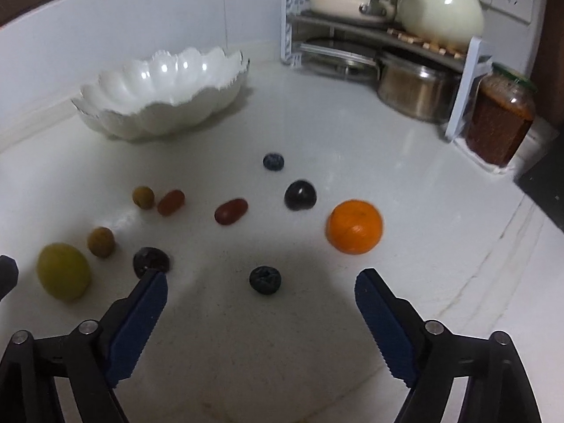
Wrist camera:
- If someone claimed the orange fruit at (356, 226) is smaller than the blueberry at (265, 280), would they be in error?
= yes
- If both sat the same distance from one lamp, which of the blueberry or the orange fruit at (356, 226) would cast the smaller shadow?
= the blueberry
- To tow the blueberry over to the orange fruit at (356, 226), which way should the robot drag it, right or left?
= right
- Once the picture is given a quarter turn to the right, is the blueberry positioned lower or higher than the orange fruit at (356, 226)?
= higher
